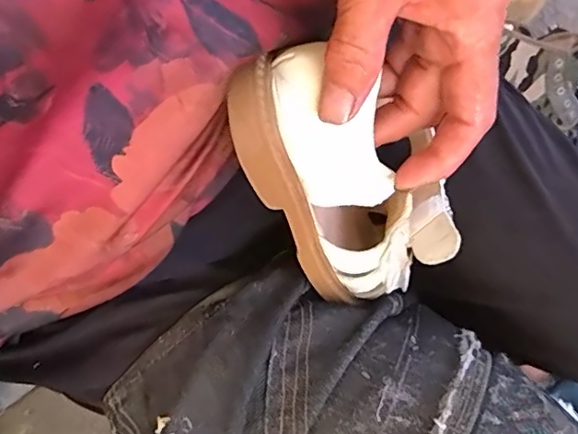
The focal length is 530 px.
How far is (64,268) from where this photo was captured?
0.223m

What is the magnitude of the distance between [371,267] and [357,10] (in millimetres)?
147

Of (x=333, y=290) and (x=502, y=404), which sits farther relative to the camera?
(x=333, y=290)

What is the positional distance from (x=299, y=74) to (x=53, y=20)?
0.329 feet

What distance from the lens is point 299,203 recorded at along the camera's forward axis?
9.95 inches

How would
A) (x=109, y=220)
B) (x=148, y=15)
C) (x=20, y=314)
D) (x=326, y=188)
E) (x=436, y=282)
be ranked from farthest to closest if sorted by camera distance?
1. (x=436, y=282)
2. (x=20, y=314)
3. (x=326, y=188)
4. (x=109, y=220)
5. (x=148, y=15)

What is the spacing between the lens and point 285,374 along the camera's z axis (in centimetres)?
27.1

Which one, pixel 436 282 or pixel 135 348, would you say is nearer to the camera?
pixel 135 348

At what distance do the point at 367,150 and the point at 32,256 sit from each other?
0.147m

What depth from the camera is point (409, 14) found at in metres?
0.199

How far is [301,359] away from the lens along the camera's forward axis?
10.86 inches

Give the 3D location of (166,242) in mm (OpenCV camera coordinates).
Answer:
(-62, 13, 270)

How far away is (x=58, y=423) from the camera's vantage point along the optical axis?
27.51 inches

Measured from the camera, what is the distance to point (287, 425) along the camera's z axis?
0.873ft

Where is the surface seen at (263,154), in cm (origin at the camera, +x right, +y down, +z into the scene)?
(-1.1, -2.7, 23.0)

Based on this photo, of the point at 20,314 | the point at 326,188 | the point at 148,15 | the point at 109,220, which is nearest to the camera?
the point at 148,15

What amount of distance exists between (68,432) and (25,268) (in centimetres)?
56.8

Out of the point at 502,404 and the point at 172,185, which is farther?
the point at 502,404

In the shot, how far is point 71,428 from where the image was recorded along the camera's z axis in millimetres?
696

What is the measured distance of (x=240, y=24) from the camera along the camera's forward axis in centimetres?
20.7

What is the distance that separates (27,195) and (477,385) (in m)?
0.224

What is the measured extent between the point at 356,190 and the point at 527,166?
0.385ft

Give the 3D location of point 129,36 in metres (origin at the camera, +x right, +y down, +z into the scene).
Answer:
(-0.055, -0.063, 0.184)
